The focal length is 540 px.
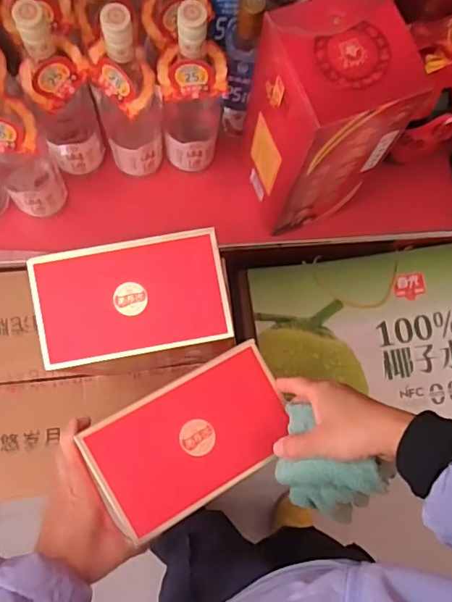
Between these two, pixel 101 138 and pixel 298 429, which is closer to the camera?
pixel 298 429

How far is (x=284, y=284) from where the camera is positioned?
38.65 inches

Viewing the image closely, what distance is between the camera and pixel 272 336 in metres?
0.952

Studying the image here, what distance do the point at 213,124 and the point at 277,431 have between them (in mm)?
415

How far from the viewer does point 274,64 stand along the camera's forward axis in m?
0.559

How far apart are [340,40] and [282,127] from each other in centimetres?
10.1

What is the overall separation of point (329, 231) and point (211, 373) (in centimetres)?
44.4

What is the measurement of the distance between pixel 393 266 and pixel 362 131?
50.8cm

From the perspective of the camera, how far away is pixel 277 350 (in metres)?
0.954

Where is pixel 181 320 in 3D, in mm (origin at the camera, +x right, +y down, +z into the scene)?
(-44, 20, 530)

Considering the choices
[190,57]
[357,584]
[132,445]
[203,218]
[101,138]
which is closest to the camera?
[357,584]

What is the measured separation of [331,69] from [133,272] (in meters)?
0.266

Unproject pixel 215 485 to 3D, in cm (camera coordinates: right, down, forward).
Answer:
(-1.0, 16.7, 47.1)

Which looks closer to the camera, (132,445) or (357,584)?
(357,584)

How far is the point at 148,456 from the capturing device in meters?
0.462

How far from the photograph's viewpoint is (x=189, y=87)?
2.069ft

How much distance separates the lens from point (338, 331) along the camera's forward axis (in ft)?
3.197

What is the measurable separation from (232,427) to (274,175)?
0.330 m

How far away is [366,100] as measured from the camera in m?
0.522

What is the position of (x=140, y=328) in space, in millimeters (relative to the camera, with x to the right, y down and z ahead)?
(-83, 28, 526)

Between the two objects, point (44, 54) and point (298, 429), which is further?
point (44, 54)

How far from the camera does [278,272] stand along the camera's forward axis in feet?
3.227

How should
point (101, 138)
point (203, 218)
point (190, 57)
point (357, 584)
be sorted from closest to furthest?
point (357, 584) → point (190, 57) → point (101, 138) → point (203, 218)
